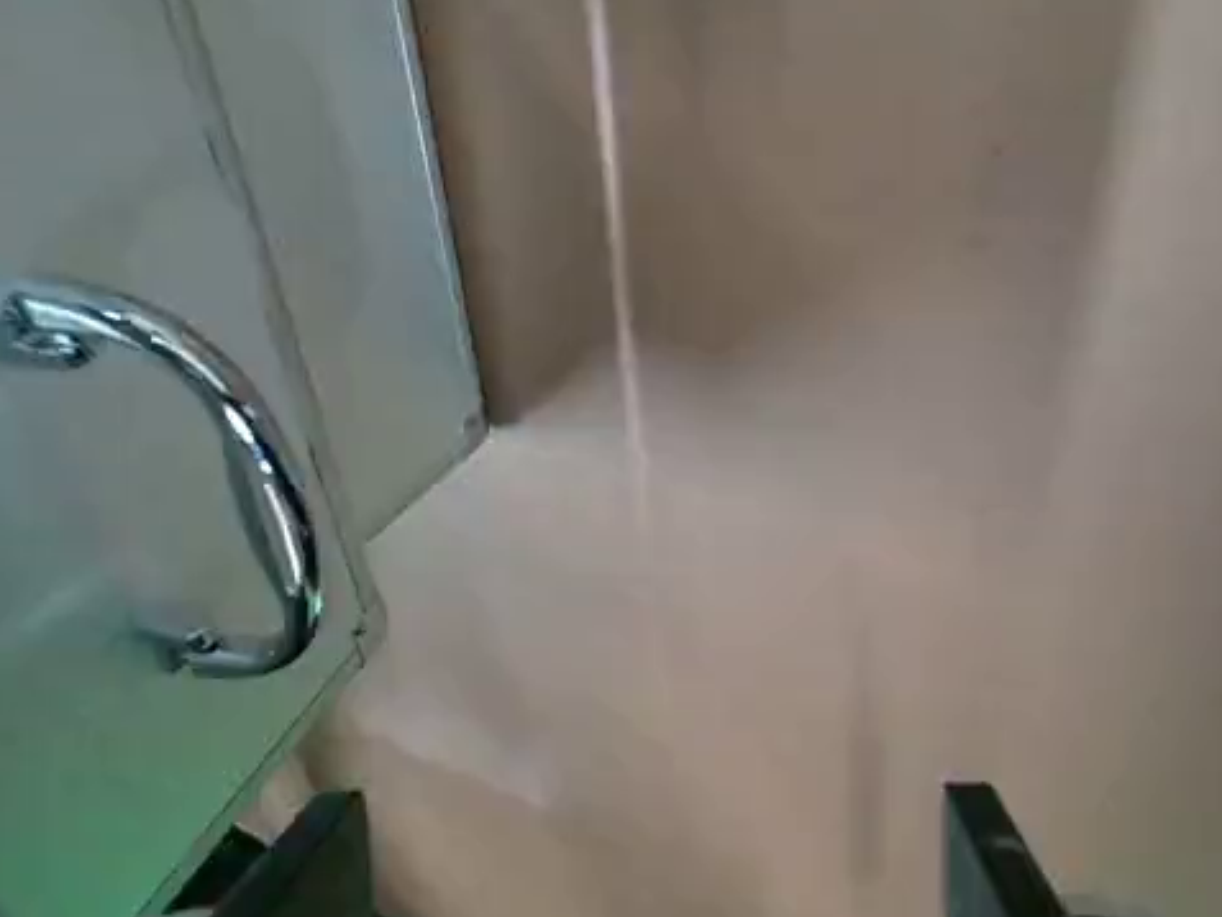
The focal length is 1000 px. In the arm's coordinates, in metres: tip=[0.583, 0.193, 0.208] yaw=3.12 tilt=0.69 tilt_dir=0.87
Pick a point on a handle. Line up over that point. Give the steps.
Handle: at (57, 326)
Where the gripper would land: (997, 271)
Error right in the image ≈ -0.164 m
Error up in the image ≈ 0.031 m, ignoring height (the point only appears below the landing spot because of the viewpoint)
Image right, in the arm's axes = (cos(yaw), sin(yaw)) = (cos(3.12), sin(3.12)) = (-1.000, 0.022)
Image up, in the arm's axes = (-sin(yaw), cos(yaw)) = (-0.022, -1.000)
Move = error right × image right + error up × image up = -0.164 × (-1.000, 0.022) + 0.031 × (-0.022, -1.000) = (0.163, -0.035) m
Goal = tip + move = (0.583, 0.193) + (0.163, -0.035) = (0.746, 0.158) m
Length of the move = √(0.163² + (-0.035)²) = 0.167 m
Lined up already (within 0.02 m)? 0.167 ≥ 0.02, so no
